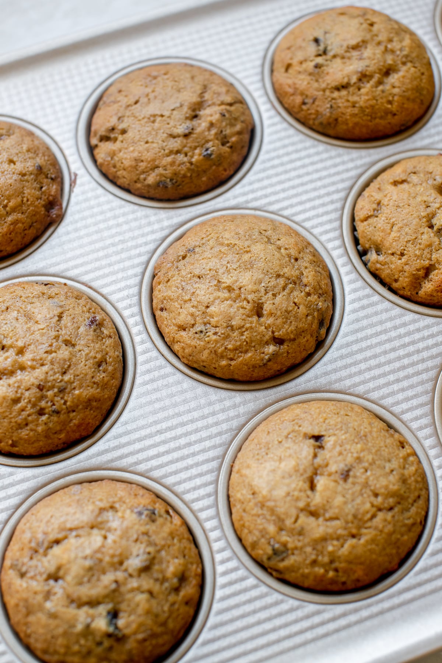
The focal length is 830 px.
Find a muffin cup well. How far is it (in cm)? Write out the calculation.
Position in the image: (313, 593)
Edge pixels: (219, 493), (436, 517)
Size in the image = sqrt((436 - 219)^2 + (517 - 493)^2) = 218 px
True size ≈ 7.1 cm
Distance = focal length * true size / size in the image = 830 * 7.1 / 218 = 27.0 cm
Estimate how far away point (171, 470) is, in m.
0.275
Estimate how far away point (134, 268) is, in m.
0.302
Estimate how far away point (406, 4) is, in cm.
35.2
